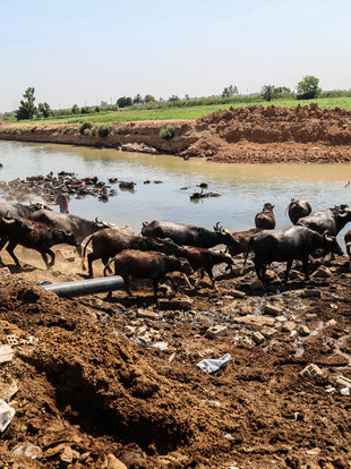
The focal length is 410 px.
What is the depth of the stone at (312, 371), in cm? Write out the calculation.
Edge pixels: (299, 374), (322, 371)
Real size ≈ 37.4 cm
Size in pixels = √((322 - 299)² + (374 - 371)²) = 23 px
Distance = focal length · real size / size in pixels = 410 · 37.4 / 23 = 666.7 cm
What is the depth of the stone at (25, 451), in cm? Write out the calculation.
Edge pixels: (12, 448), (42, 454)
Real size ≈ 27.8 cm
Size in pixels = √((42 - 12)² + (454 - 448)²) = 31 px
Distance = focal length · real size / size in pixels = 410 · 27.8 / 31 = 367.7 cm
